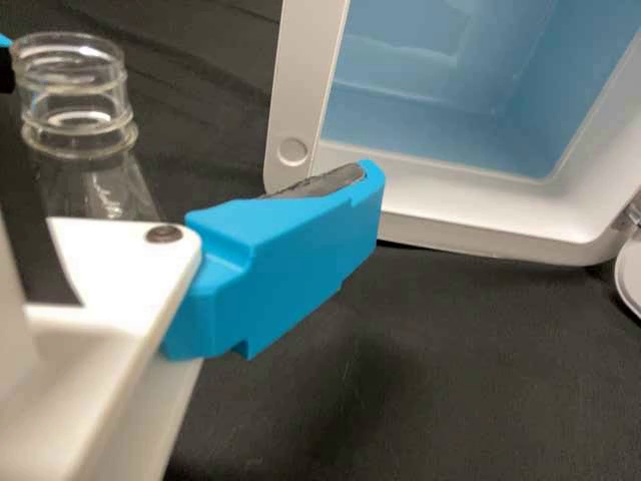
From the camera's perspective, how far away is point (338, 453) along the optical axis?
7.54 inches

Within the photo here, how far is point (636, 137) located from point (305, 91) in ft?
0.714

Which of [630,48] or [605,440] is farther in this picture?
[630,48]

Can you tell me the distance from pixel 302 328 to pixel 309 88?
13.6 centimetres

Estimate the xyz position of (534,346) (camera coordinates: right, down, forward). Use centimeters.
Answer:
(12.8, 6.2, 25.9)

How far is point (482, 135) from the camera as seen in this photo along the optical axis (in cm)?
41.4

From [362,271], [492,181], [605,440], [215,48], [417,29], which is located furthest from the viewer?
[215,48]

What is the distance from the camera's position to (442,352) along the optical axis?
243mm

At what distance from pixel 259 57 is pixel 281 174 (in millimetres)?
338

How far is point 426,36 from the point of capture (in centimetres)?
41.8

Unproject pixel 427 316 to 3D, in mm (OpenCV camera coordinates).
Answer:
(67, 45, 262)

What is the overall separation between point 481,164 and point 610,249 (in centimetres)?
11.5

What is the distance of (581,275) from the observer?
1.048ft

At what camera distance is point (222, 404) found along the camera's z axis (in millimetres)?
200

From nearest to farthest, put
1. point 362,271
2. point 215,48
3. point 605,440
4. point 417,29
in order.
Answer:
point 605,440
point 362,271
point 417,29
point 215,48

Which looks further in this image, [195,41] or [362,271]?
[195,41]

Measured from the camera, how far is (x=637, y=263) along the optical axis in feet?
0.938

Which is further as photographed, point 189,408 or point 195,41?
point 195,41

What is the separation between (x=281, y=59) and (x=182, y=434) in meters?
0.195

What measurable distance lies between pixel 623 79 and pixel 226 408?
33.2 cm

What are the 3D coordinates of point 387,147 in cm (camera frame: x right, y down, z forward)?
(6.0, -7.9, 36.8)

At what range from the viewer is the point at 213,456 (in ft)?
0.598

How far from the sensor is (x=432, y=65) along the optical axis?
0.434m
